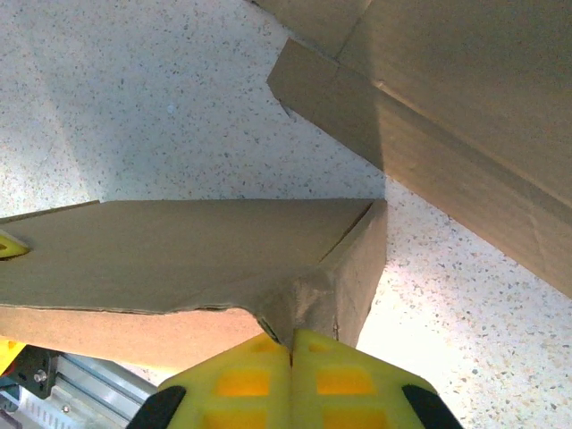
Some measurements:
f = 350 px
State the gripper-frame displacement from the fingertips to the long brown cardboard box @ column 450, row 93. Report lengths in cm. right 10.7, then up 4.4, then forward 17.9
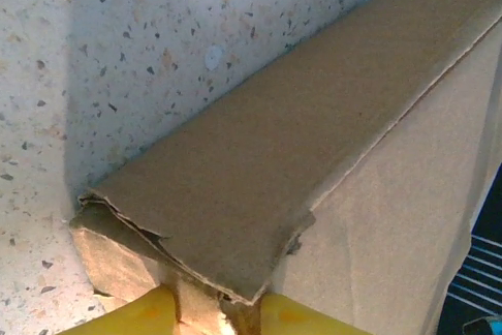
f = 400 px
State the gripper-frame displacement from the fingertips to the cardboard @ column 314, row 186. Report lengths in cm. right 2.2, then up 2.7, then forward 1.5
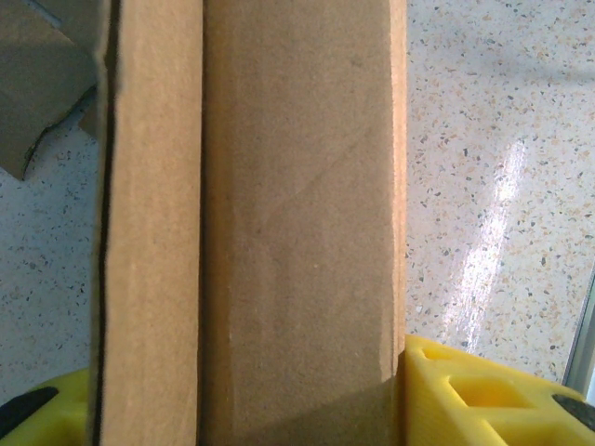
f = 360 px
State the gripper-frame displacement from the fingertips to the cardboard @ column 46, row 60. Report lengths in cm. left 17.7, then up 6.0, then forward 19.9
